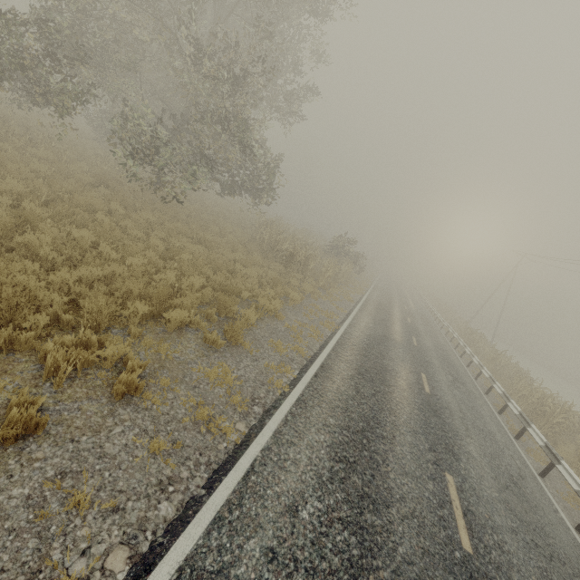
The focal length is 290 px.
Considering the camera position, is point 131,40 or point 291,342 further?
point 131,40

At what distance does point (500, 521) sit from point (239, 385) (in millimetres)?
5841

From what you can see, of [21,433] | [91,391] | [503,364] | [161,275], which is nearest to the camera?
[21,433]

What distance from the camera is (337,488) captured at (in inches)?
177

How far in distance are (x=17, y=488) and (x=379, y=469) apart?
5161 millimetres

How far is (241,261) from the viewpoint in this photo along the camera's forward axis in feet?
42.2

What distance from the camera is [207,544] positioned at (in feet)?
10.1

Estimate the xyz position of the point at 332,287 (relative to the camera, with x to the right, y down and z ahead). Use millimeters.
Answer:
(2779, -149, 19125)

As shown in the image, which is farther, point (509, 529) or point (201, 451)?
point (509, 529)

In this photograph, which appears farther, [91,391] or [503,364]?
[503,364]

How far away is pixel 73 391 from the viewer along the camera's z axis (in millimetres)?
4020

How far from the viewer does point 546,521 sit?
22.1 ft

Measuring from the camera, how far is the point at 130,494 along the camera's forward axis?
329cm

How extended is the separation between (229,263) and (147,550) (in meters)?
10.3

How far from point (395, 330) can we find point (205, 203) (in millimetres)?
16059

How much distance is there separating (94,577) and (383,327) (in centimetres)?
1479

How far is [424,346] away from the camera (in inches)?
647

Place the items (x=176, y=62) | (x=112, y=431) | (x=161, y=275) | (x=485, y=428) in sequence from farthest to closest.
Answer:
(x=176, y=62) → (x=485, y=428) → (x=161, y=275) → (x=112, y=431)

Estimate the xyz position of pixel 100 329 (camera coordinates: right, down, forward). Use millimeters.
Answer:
(-3470, 721, 5301)

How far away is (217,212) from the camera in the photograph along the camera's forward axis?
71.4 feet

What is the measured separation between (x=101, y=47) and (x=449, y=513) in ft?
64.9

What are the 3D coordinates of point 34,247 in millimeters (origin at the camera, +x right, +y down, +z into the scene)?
(-5395, -891, 6133)

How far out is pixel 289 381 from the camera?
6.88 meters
